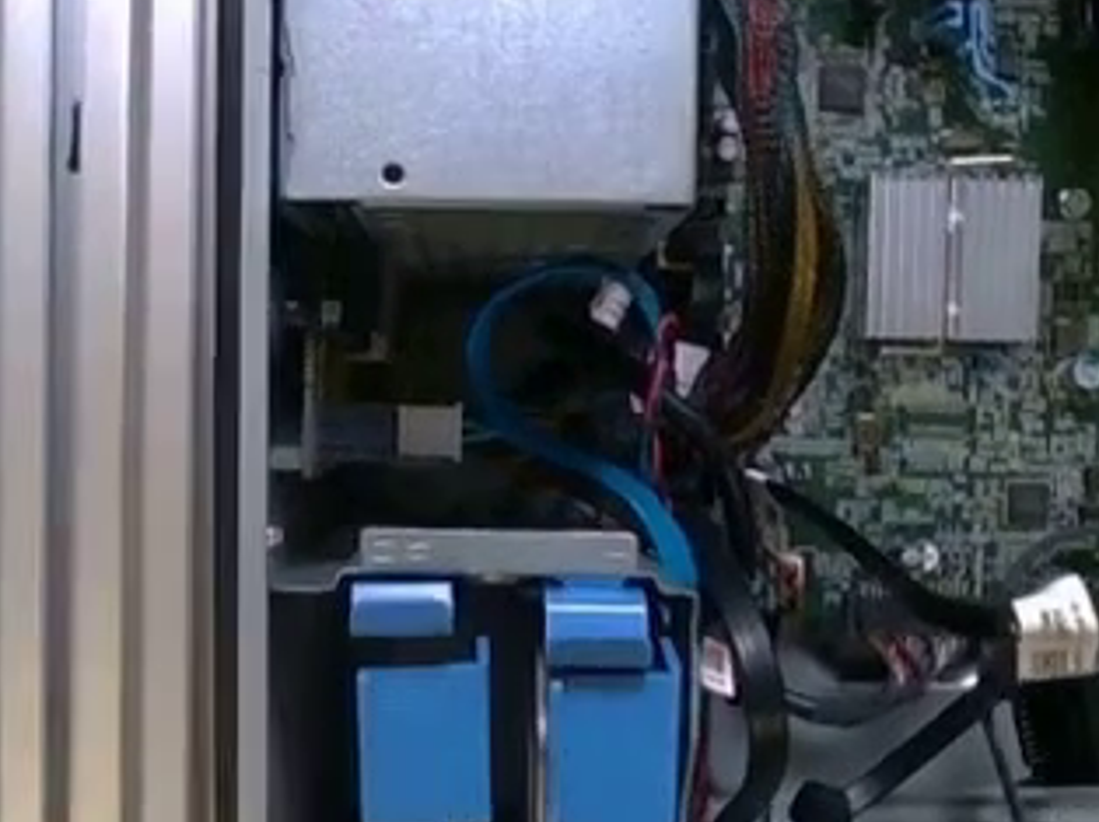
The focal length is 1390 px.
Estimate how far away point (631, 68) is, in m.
0.207
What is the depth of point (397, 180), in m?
0.207
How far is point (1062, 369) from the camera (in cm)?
35.5
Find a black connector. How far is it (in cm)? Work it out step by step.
Pixel: (1069, 715)
Opposite edges: (1063, 678), (1081, 785)
Size in pixels = sqrt((1081 - 1063)^2 + (785 - 678)^2) = 109 px
True size: about 1.4 cm
Distance = focal length * true size / size in pixels = 1390 * 1.4 / 109 = 17.9 cm
